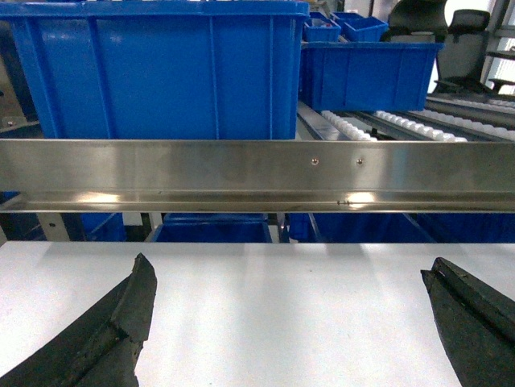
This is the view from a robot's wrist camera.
Give the depth of the large blue crate at <161, 73> relative to the camera.
1) 19.4 cm
2) 10.0 cm
3) 37.7 cm
4) 5.1 cm
Answer:
3
pointing at the large blue crate at <161, 73>: required horizontal and vertical move
1) right: 12.9 cm / up: 0.4 cm
2) left: 12.9 cm / up: 0.4 cm
Answer:
2
